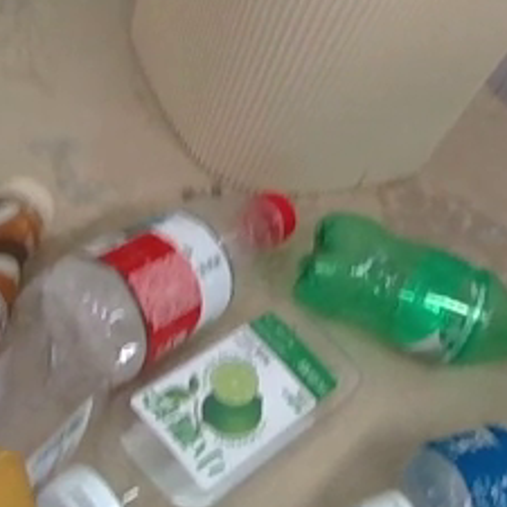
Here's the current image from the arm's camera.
**Question:** If you subtract the horizontal image position of the green-and-white label at column 251, row 386 from that of the green bottle at column 436, row 307, measured from the left edge, is the result positive?
**Answer:** Yes

**Question:** Horizontally in the camera view, the space between the green bottle at column 436, row 307 and the green-and-white label at column 251, row 386 lies on which side of the green bottle at column 436, row 307, right or left?
**Answer:** Left

